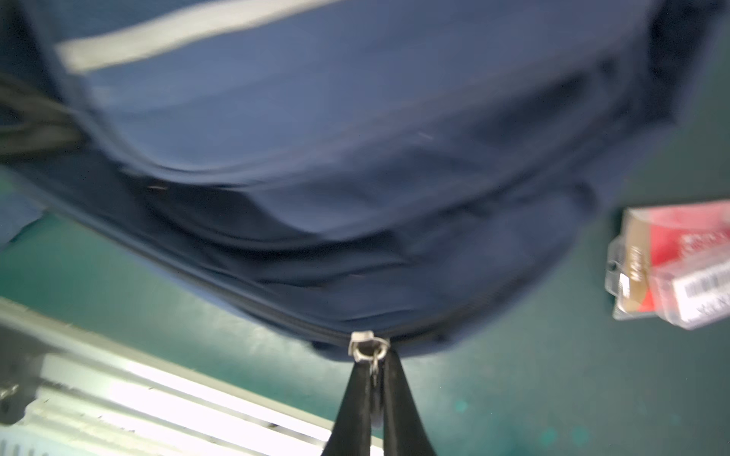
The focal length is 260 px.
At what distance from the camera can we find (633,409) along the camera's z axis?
0.748 ft

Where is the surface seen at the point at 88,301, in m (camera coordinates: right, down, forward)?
(-0.226, 0.059, 0.202)

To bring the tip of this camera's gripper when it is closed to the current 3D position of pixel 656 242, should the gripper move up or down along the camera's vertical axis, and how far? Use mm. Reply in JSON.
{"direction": "up", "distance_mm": 35}

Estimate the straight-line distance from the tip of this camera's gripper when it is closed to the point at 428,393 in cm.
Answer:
16.1

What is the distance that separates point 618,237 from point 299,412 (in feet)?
0.969

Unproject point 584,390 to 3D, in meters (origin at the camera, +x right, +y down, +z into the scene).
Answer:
(0.183, 0.139, 0.223)

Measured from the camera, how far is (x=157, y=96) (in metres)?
0.093

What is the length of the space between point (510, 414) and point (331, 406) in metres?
0.158

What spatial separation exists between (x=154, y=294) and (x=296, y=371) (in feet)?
0.416

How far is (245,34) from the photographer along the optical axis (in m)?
0.090

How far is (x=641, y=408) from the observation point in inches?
8.97

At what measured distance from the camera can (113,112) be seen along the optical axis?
0.094 metres

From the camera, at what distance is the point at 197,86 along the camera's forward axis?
9.2 centimetres

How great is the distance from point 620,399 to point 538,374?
8.2cm

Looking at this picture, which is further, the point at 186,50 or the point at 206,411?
the point at 206,411

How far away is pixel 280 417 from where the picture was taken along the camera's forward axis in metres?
0.221

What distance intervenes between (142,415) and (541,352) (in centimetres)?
34.3

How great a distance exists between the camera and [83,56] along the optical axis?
0.086 m

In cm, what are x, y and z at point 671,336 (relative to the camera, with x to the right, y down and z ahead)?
(25.4, 9.2, 21.8)

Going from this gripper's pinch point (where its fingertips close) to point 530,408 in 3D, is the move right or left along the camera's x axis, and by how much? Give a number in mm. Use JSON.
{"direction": "right", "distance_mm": 138}

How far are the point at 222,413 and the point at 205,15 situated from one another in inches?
10.50

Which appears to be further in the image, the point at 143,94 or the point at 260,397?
the point at 260,397

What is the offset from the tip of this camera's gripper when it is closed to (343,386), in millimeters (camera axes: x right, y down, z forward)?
(-25, 82, 124)

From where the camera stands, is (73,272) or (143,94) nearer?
(143,94)

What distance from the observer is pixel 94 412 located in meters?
0.216
